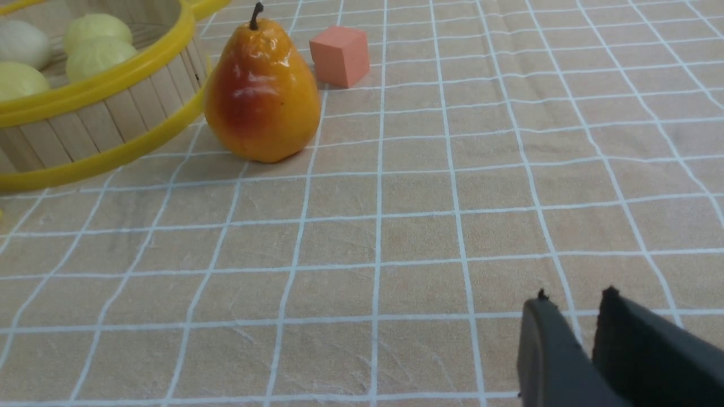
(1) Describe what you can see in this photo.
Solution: A tabletop with a pale grid pattern fills most of the view. Near the top left are a round container with a yellow rim holding pale rounded items, a piece of fruit, and a small pinkish block. Dark gripper fingers show at the bottom right.
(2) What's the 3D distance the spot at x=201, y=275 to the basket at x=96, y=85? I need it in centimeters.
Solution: They're about 15.1 cm apart.
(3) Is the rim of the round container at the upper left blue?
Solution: No, it's yellow.
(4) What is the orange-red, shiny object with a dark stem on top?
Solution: It looks like a pear.
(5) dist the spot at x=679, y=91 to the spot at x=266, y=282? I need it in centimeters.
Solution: Looks like 33.1 cm.
